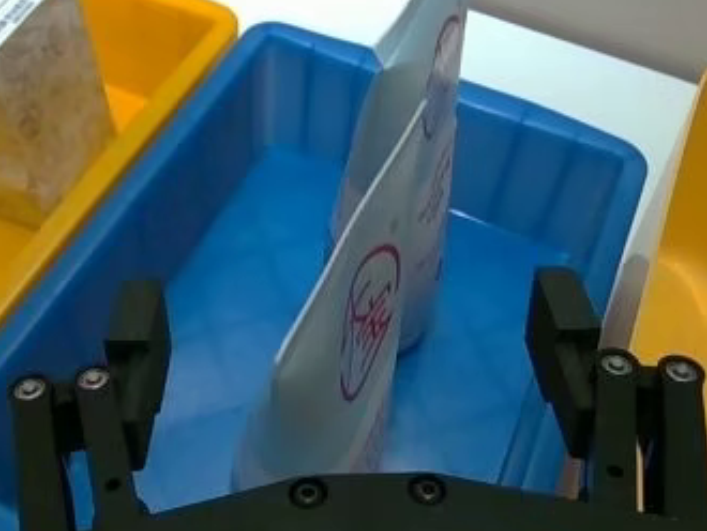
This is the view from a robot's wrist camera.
Operator: If you measured from the camera, would pixel x=88, y=315 or pixel x=523, y=283 be closer?
Robot: pixel x=88, y=315
Operator: Guess how far pixel x=313, y=90 is from the lens.
Robot: ~0.38 metres
Operator: Given pixel x=31, y=287 and pixel x=170, y=298, return the one farther from the camera.
Robot: pixel x=170, y=298
